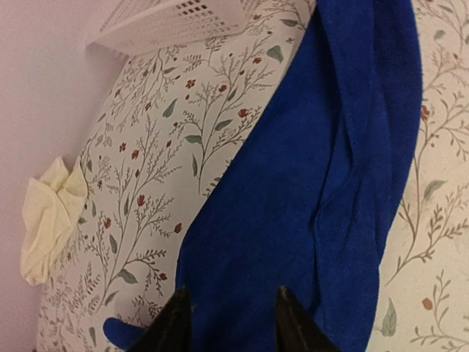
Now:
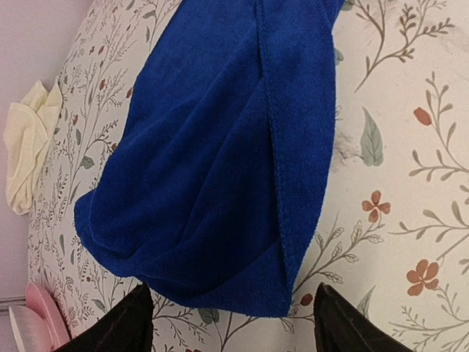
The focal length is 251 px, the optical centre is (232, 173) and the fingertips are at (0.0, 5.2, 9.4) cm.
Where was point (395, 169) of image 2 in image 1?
[401, 338]
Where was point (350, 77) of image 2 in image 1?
[384, 273]
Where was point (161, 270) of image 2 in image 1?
out of view
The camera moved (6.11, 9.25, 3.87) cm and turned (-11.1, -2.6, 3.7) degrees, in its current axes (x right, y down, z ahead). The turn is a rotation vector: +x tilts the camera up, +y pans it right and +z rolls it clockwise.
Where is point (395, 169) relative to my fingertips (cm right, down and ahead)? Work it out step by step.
In image 1: (401, 338)
Lens distortion: too large to triangulate
Depth ≈ 10.8 cm
Right of the camera ≈ 8.2 cm
Down from the camera ≈ -0.2 cm
From the fingertips = (right, down, depth) - fingertips = (8.2, -0.2, 10.8) - (0.0, 5.2, 9.4) = (8.2, -5.4, 1.4) cm
Between the fingers? no
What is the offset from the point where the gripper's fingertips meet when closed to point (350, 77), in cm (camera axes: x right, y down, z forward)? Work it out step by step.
In image 1: (384, 273)
Lens distortion: too large to triangulate
Depth ≈ 12.5 cm
Right of the camera ≈ 6.7 cm
Down from the camera ≈ -5.5 cm
From the fingertips = (right, down, depth) - fingertips = (6.7, -5.5, 12.5) - (0.0, 5.2, 9.4) = (6.7, -10.7, 3.1) cm
Between the fingers? no
